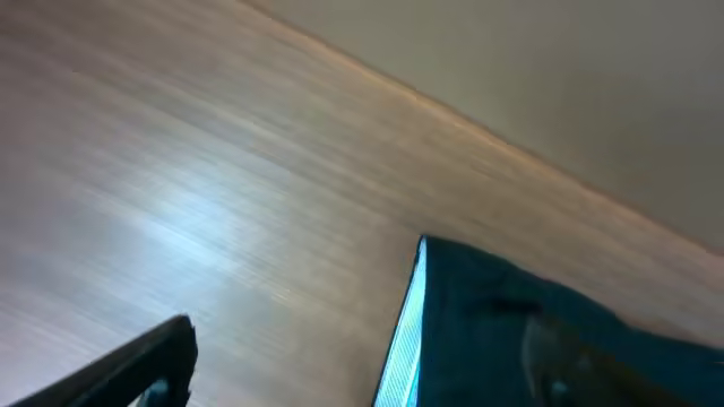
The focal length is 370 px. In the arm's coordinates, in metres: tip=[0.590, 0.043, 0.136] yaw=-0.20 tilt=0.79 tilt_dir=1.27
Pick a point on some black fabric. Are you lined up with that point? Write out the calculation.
Black fabric: at (483, 294)
Going straight down, the gripper lands at: (337, 330)
Error right in the picture ≈ 0.098 m
Error up in the picture ≈ 0.024 m
Picture right, in the arm's axes = (cos(yaw), sin(yaw)) = (cos(-0.20), sin(-0.20)) = (0.980, -0.199)
Picture up, in the arm's axes = (-sin(yaw), cos(yaw)) = (0.199, 0.980)
Move = error right * picture right + error up * picture up = 0.098 * (0.980, -0.199) + 0.024 * (0.199, 0.980) = (0.101, 0.004) m
Target = tip + move = (0.590, 0.043) + (0.101, 0.004) = (0.691, 0.047) m
Length of the move = sqrt(0.101^2 + 0.004^2) = 0.101 m
Lined up (within 0.02 m)? 0.101 >= 0.02, so no
